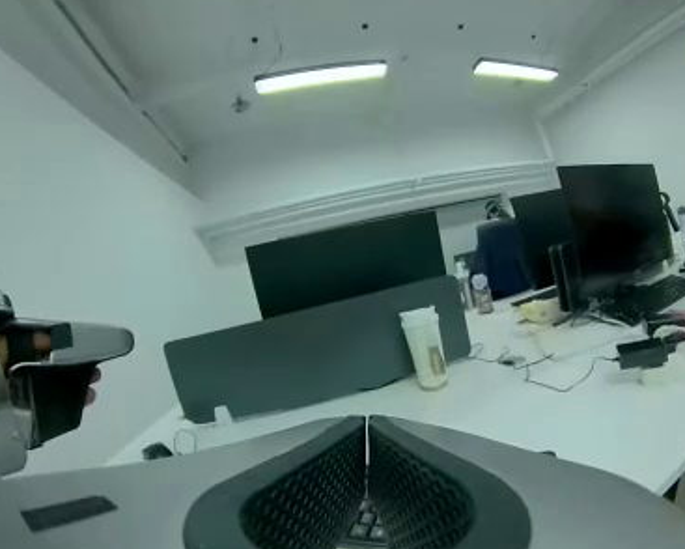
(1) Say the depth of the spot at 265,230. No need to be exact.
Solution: approx. 342 centimetres
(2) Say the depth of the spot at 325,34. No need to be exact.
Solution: approx. 236 centimetres
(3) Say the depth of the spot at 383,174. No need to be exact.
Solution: approx. 348 centimetres
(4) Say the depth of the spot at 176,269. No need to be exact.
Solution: approx. 245 centimetres
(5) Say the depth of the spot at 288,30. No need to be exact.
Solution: approx. 223 centimetres
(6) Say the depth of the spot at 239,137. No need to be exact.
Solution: approx. 340 centimetres
